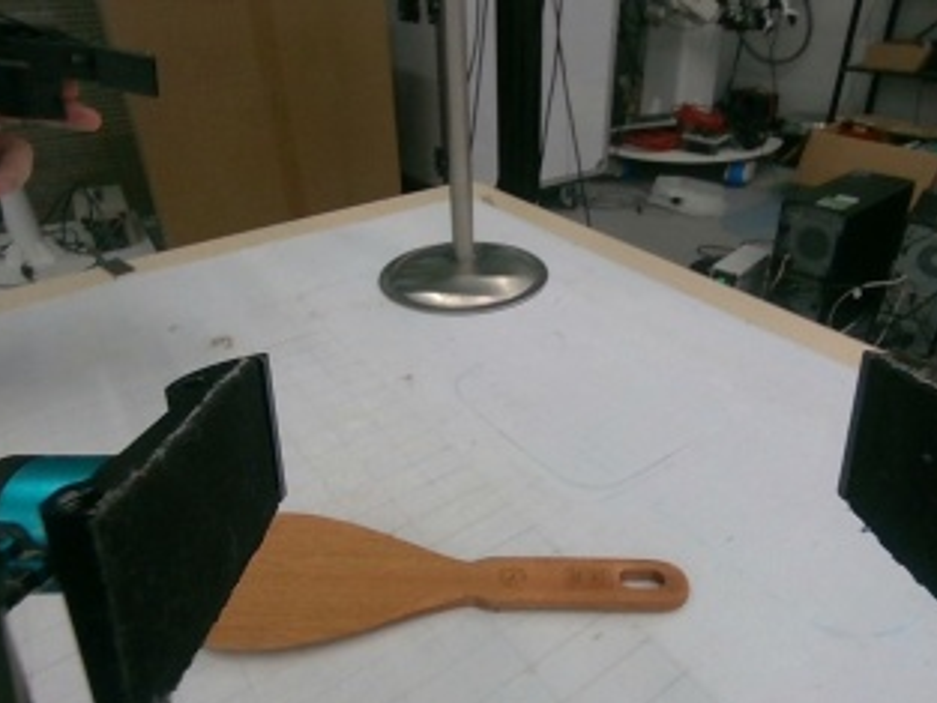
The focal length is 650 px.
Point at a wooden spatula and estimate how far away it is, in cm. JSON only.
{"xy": [339, 578], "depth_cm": 28.9}
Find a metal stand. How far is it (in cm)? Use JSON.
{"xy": [453, 276], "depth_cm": 56.1}
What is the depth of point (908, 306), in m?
1.557
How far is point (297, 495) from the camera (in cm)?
34.6
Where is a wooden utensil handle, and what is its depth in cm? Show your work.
Position in the image: (600, 584)
Opposite edges: (477, 584), (687, 584)
Size in pixels = 687 - 477 = 210 px
True size ~ 9.1 cm
Depth = focal length * true size / size in pixels = 650 * 9.1 / 210 = 28.2 cm
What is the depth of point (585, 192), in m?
2.658
